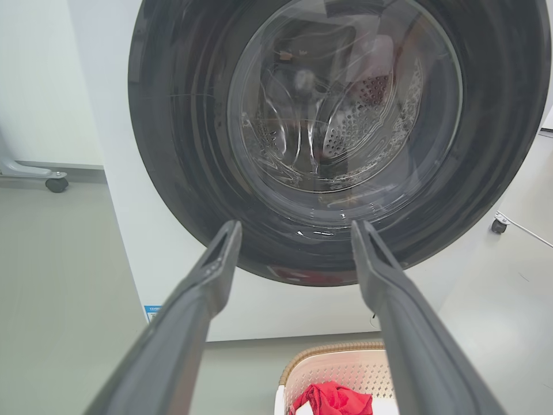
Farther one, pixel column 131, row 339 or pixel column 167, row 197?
Pixel column 131, row 339.
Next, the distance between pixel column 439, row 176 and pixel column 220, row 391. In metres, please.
0.524 metres.
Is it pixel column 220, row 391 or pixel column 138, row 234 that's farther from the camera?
Pixel column 220, row 391.
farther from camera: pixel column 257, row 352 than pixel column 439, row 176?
Yes.
